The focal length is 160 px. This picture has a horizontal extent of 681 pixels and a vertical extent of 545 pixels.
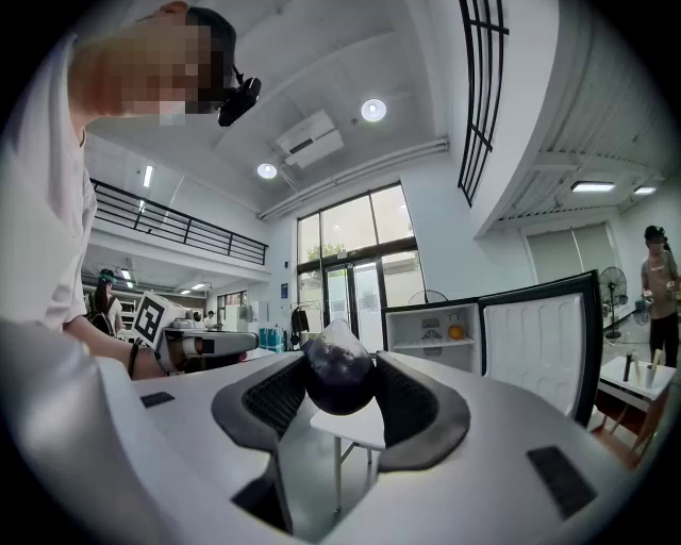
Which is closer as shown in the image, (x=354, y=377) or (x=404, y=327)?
(x=354, y=377)

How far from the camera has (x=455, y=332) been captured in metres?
0.598

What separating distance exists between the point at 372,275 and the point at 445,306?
323.4cm

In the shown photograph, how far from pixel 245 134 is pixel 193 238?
9.243ft

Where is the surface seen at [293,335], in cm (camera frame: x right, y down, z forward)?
(-120.3, 159.7, 377.9)

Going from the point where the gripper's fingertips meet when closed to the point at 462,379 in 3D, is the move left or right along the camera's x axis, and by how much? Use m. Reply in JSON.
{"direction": "right", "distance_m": 0.061}

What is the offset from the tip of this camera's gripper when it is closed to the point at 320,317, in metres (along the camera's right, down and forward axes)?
(-0.524, 1.135, 3.961)

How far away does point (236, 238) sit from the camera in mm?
4080

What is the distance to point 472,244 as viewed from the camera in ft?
8.555

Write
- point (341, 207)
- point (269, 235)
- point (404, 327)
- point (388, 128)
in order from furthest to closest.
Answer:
point (269, 235)
point (341, 207)
point (388, 128)
point (404, 327)

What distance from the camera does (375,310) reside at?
3.603 meters

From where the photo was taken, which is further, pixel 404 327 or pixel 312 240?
pixel 312 240

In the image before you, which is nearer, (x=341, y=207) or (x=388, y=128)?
(x=388, y=128)

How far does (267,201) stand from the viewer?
4.946 m

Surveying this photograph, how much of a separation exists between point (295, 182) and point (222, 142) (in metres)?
2.290

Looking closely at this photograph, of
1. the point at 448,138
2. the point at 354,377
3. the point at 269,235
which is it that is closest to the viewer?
the point at 354,377

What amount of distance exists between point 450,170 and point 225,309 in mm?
8094

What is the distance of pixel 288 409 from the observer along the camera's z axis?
7.8 centimetres

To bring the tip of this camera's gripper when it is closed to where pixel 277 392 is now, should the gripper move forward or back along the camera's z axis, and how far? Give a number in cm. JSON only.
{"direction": "back", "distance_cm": 3.5}

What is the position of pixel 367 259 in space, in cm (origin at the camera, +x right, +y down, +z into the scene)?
(64.5, -31.5, 389.0)

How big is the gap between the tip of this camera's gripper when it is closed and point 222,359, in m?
0.176

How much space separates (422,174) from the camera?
3330mm

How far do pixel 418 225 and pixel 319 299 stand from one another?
3.034m

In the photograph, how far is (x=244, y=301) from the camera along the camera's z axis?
16.679ft

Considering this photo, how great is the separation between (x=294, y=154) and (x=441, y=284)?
4.437 meters

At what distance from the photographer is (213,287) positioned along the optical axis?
16.451ft

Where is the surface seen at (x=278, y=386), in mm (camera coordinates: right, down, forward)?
(-34, 63, 74)
